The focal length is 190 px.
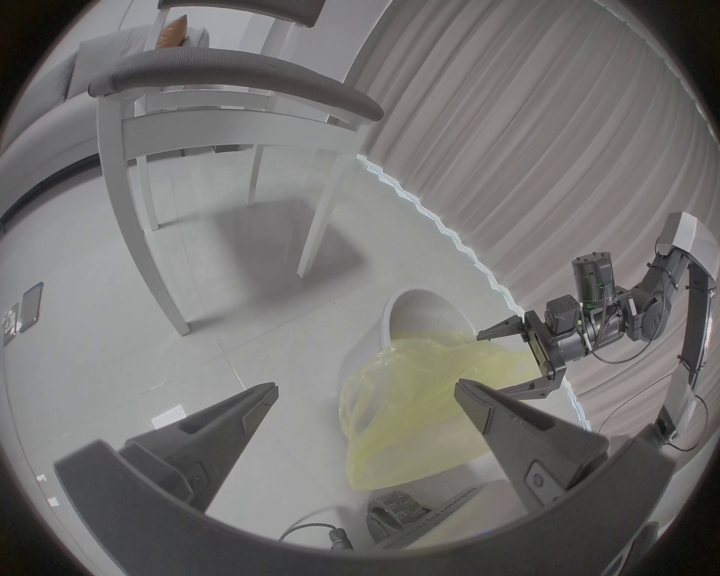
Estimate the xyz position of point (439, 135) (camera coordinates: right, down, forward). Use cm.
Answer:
(55.8, -108.6, 109.6)

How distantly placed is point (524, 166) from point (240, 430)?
5.080 ft

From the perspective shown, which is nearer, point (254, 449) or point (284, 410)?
point (254, 449)

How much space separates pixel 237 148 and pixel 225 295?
96.7 cm

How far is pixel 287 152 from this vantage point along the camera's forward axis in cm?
105.0

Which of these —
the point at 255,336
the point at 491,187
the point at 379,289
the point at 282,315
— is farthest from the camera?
the point at 491,187

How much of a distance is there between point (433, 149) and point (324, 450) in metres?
1.684

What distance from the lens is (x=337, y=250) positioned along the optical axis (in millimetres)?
675

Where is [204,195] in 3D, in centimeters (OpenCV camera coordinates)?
(-57.3, -33.9, 54.7)

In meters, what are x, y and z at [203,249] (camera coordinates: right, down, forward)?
(-0.436, -0.108, 0.441)

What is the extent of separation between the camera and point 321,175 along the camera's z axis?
1025mm

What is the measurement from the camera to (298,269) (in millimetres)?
524

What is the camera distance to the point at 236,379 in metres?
0.320

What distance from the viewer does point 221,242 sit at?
0.482m

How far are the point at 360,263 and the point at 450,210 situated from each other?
1.004 m

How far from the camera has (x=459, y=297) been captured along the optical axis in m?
0.870

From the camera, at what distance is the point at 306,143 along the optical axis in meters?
0.228

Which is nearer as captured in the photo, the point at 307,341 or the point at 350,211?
the point at 307,341

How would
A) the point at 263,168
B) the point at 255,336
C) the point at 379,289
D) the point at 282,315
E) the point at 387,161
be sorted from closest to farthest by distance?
the point at 255,336 < the point at 282,315 < the point at 379,289 < the point at 263,168 < the point at 387,161

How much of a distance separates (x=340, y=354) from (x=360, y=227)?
1.894 feet

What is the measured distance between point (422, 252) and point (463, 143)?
2.975 feet

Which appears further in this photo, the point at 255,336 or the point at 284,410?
the point at 255,336

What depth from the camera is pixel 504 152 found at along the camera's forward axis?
0.887m
